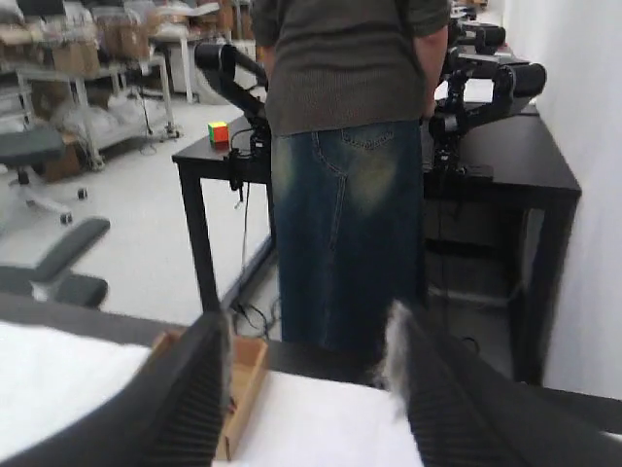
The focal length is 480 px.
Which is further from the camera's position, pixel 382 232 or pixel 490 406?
pixel 382 232

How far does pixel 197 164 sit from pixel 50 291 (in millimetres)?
580

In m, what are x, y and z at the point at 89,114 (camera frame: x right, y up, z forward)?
(-1.695, 0.742, 3.665)

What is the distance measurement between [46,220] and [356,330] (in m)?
2.48

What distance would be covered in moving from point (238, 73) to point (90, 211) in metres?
2.21

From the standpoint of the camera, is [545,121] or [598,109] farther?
[545,121]

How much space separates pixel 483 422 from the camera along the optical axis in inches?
2.76

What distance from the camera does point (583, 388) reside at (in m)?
1.11

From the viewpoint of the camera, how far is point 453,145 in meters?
1.34

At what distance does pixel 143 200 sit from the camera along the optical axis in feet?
10.47

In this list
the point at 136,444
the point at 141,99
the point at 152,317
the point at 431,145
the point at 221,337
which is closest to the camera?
the point at 136,444

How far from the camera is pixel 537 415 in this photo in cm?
7.2

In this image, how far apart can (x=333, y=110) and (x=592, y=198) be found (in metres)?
0.61

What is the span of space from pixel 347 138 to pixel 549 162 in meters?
0.67

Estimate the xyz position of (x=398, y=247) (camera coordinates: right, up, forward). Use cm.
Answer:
(22.4, -9.3, 122.2)

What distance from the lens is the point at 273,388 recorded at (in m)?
0.65

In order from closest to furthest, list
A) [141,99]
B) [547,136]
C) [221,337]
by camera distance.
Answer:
[221,337] < [547,136] < [141,99]

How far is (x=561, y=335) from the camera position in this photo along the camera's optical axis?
132.8cm

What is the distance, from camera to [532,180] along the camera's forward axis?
4.174 ft

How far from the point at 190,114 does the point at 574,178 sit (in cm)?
442.3

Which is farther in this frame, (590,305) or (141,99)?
(141,99)

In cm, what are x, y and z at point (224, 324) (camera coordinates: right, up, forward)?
(-2.0, -2.6, 11.2)

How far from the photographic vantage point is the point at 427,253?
229.4cm
